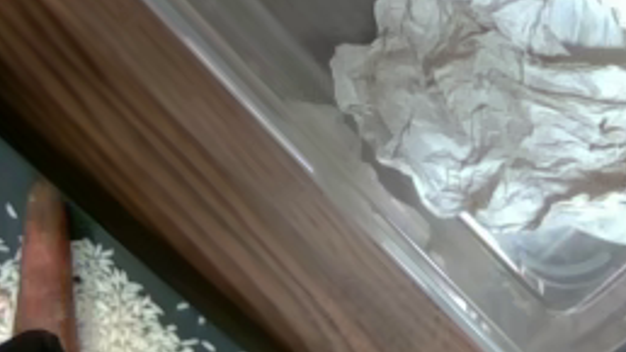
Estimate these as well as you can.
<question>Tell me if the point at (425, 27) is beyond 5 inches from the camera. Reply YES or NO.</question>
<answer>YES</answer>
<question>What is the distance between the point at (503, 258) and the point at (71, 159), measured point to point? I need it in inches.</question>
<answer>7.0 inches</answer>
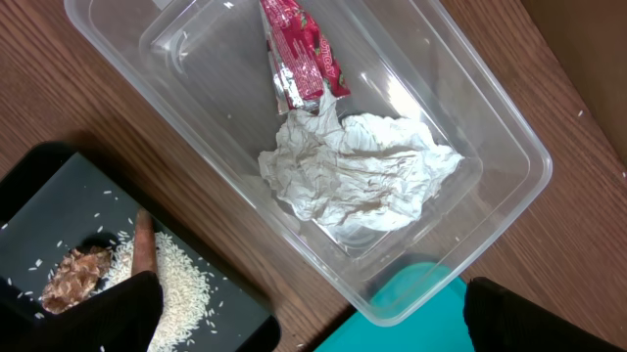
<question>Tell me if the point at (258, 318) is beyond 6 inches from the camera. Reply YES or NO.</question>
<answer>YES</answer>
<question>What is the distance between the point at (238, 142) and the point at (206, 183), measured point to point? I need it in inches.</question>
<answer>2.0 inches</answer>
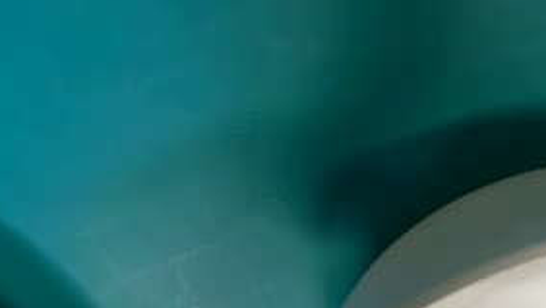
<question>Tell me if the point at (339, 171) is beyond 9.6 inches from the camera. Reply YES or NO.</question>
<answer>NO</answer>
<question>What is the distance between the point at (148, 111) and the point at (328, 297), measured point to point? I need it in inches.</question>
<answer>2.0 inches</answer>
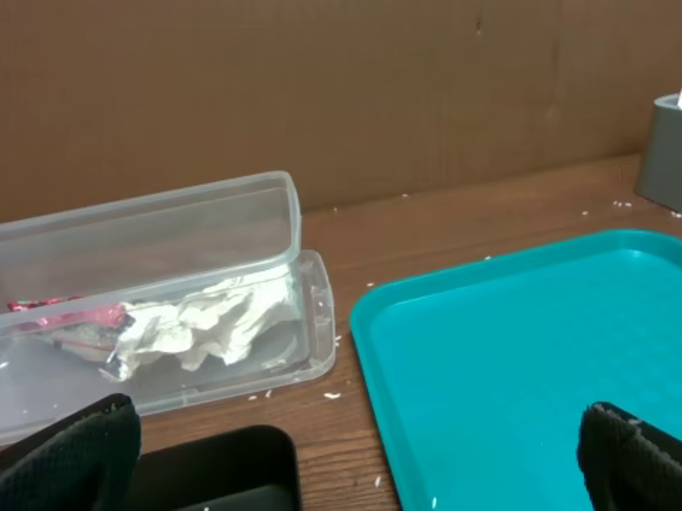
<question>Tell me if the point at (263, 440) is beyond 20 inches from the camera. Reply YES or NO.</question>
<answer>NO</answer>
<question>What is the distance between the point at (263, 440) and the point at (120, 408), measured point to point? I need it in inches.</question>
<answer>7.2 inches</answer>
